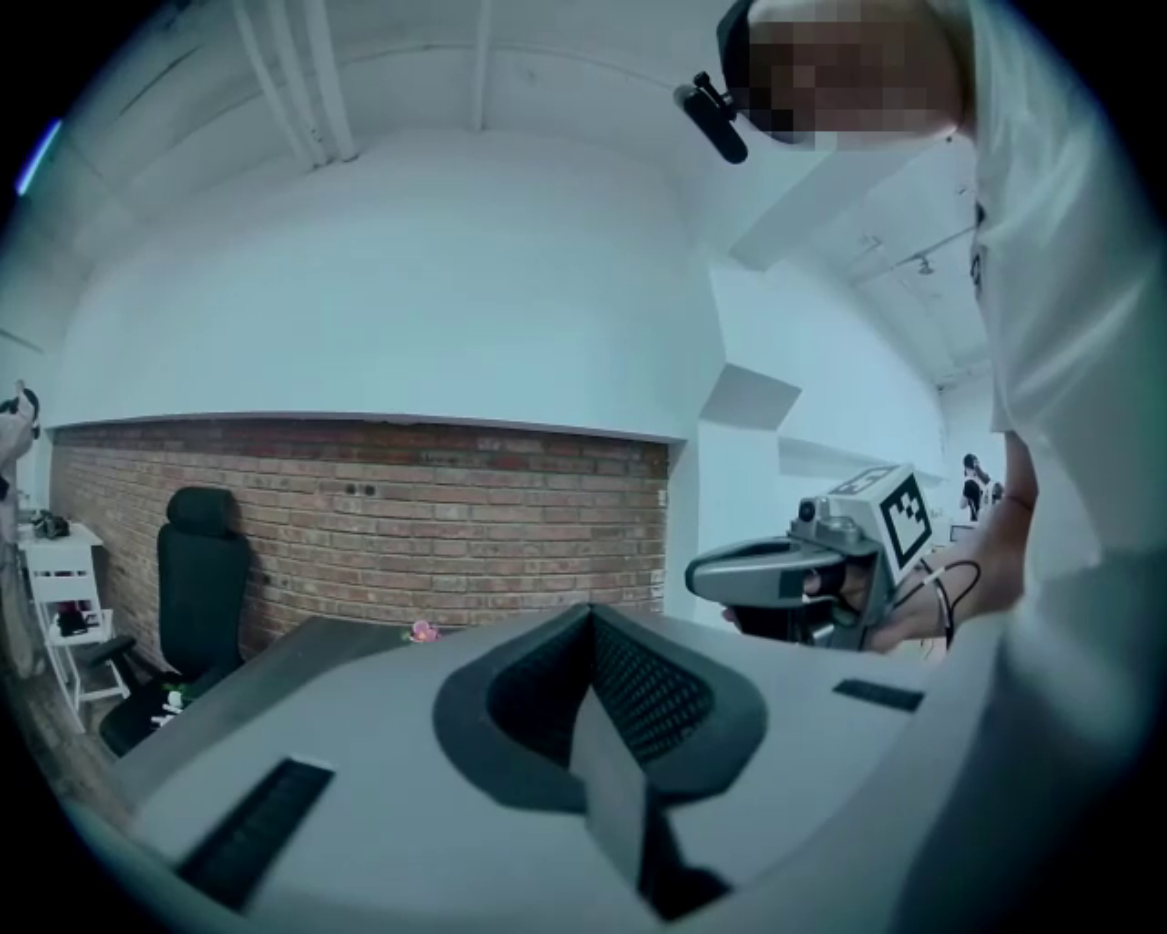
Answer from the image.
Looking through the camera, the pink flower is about 50.0 cm away.
